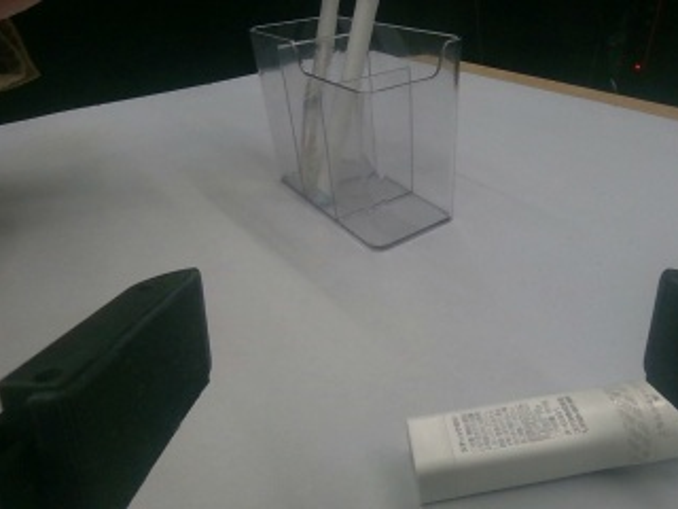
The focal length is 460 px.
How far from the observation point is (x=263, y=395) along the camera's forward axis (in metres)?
0.182

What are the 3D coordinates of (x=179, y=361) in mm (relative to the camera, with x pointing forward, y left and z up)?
(77, 26, -18)

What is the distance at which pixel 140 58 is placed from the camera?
0.656 meters

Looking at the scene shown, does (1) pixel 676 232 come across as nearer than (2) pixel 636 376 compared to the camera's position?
No

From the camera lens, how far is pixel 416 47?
0.247 m

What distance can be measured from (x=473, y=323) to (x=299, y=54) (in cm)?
17.9

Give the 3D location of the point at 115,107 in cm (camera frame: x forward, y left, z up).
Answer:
(52.9, 24.7, 16.4)

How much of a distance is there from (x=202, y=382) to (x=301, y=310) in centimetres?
13.6

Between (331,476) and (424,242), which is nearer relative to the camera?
(331,476)

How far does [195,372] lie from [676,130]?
0.423 meters

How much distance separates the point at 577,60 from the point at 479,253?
180.9 cm

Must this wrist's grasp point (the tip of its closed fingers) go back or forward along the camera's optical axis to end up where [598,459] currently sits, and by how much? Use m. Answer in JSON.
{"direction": "forward", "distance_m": 0.019}

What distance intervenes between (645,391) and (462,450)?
6.1cm

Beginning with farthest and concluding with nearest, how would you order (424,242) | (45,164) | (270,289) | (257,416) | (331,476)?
(45,164) > (424,242) > (270,289) > (257,416) > (331,476)

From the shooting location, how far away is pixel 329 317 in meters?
0.215

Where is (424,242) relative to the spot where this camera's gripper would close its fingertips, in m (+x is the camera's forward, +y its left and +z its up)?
(0.146, -0.031, 0.015)

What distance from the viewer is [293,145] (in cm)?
29.1

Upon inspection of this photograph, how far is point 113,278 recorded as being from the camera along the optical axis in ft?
0.843

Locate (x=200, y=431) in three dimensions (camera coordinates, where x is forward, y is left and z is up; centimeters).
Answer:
(17.2, 5.0, -6.5)

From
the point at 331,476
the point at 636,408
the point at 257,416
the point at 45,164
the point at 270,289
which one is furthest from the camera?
the point at 45,164

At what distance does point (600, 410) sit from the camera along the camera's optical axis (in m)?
0.133

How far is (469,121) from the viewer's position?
40.4 cm

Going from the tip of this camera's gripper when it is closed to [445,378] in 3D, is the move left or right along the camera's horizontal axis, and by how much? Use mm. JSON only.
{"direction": "right", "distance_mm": 24}

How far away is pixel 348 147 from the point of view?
0.760 feet

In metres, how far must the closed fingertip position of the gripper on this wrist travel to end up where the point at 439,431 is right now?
0.054

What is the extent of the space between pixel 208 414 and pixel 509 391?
4.50 inches

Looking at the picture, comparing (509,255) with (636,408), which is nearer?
(636,408)
